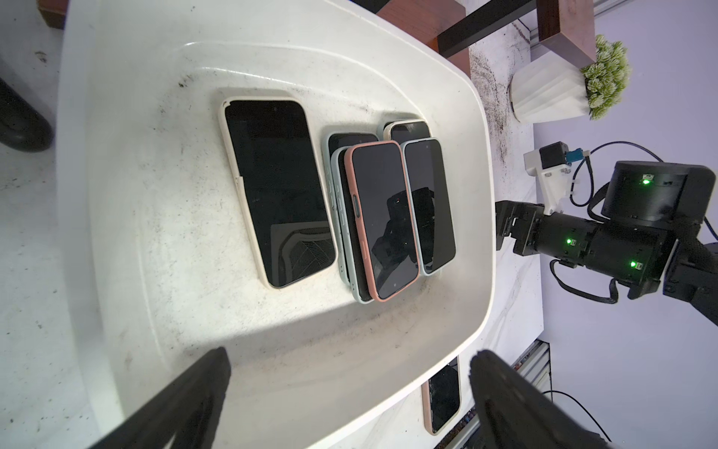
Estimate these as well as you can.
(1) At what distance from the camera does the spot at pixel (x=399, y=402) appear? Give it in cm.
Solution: It's about 32.2 centimetres away.
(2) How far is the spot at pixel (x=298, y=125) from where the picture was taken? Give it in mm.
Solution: 230 millimetres, roughly.
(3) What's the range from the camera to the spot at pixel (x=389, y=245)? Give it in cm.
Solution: It's roughly 27.4 centimetres from the lens.
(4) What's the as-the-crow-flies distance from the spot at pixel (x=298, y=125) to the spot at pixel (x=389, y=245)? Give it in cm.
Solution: My estimate is 14.5 centimetres.
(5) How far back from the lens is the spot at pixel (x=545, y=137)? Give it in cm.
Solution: Somewhere near 62.8 centimetres.
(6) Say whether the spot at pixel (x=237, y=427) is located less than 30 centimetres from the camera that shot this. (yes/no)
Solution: yes
